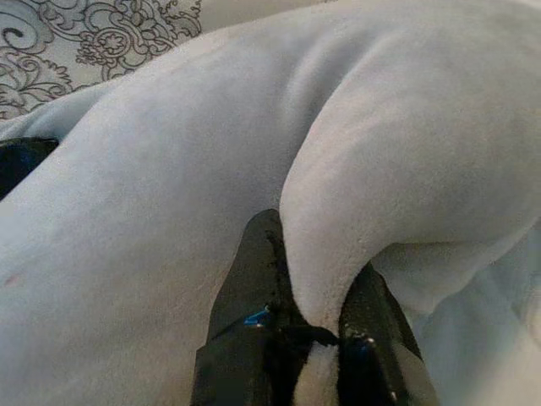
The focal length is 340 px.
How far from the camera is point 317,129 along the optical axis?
0.093 meters

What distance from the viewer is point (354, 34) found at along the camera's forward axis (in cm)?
11.3

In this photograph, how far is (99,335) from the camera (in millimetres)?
78

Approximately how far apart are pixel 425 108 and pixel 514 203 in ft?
0.119

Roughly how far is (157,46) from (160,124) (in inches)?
12.27

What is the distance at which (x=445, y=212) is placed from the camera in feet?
0.250

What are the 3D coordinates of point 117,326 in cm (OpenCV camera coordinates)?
(-3.6, 3.0, 7.9)

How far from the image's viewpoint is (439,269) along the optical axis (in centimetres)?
10.3

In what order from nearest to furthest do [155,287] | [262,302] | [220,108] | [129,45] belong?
[262,302], [155,287], [220,108], [129,45]

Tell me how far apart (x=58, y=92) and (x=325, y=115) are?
309 millimetres

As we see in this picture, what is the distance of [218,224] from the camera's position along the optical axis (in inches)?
3.76

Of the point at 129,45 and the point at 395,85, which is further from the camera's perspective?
the point at 129,45

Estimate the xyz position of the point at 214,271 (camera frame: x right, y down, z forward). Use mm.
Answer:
(-15, 19, 90)

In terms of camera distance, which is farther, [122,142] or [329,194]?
[122,142]

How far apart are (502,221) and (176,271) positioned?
8.9 cm

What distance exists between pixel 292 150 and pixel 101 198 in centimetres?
5.7

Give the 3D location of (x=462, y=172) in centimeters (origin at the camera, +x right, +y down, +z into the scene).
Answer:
(4.3, -0.6, 7.4)

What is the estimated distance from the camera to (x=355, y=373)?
0.057 metres

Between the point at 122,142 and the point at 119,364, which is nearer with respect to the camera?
the point at 119,364

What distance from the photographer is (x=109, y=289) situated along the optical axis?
82 millimetres

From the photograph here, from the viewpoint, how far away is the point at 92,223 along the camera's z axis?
0.295 feet

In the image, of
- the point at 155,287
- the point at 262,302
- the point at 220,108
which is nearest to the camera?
the point at 262,302
